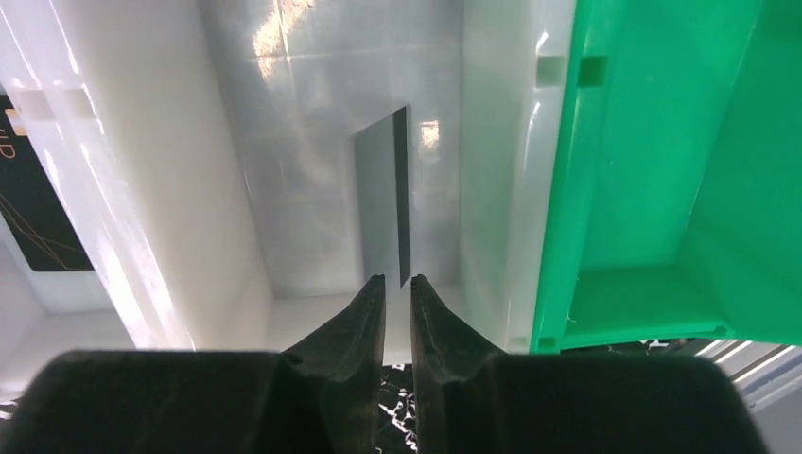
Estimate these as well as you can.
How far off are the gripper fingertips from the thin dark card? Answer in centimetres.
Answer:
It measures 17.3 cm.
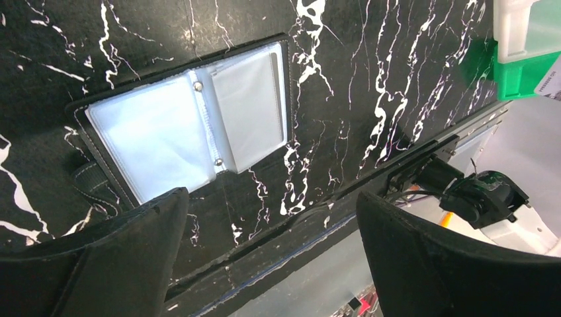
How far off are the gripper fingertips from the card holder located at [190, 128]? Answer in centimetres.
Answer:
It measures 9.2 cm.
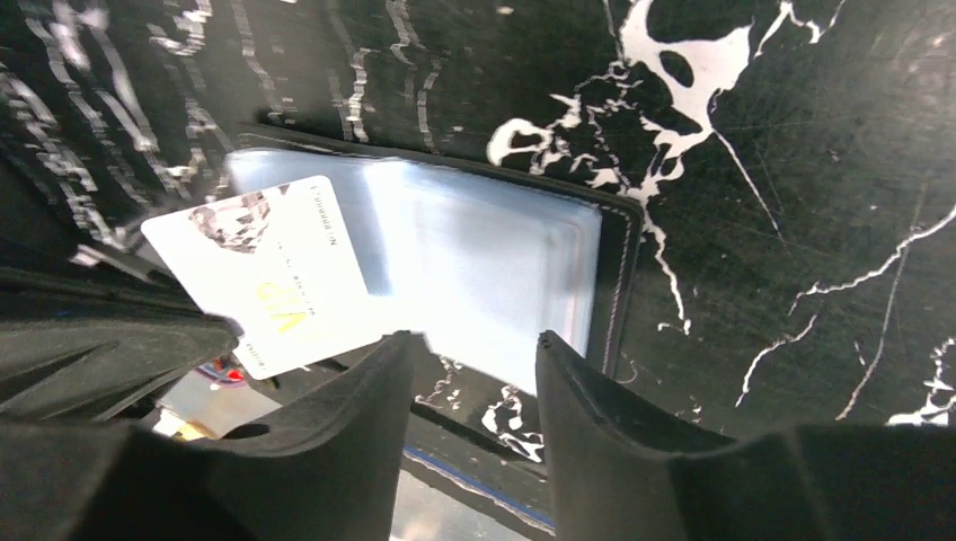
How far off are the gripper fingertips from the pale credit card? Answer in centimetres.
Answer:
It measures 7.6 cm.
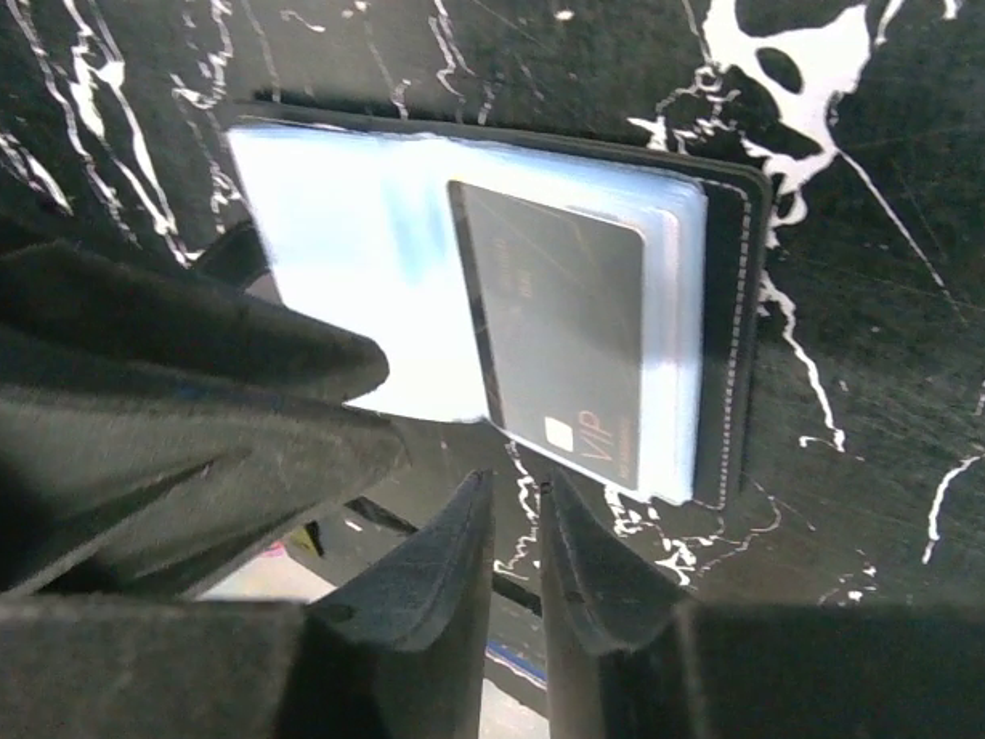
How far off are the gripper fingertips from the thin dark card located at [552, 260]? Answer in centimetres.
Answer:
It measures 5.2 cm.
